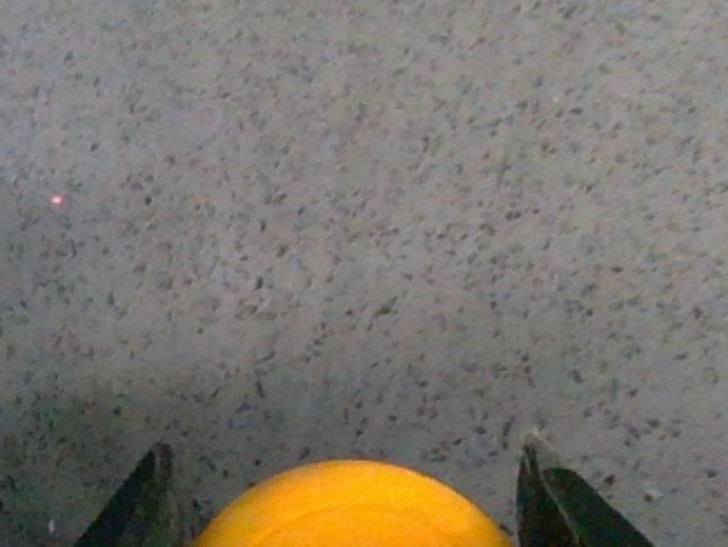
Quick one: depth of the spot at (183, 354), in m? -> It's roughly 0.194 meters from the lens.
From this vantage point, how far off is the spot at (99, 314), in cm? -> It's 19.7 centimeters away.
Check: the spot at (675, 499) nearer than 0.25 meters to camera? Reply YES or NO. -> YES
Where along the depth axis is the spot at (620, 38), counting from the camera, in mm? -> Roughly 266 millimeters.
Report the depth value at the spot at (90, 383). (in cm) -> 18.8 centimeters or so.
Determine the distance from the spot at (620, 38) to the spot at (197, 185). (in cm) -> Around 13.2 centimeters, point to point.
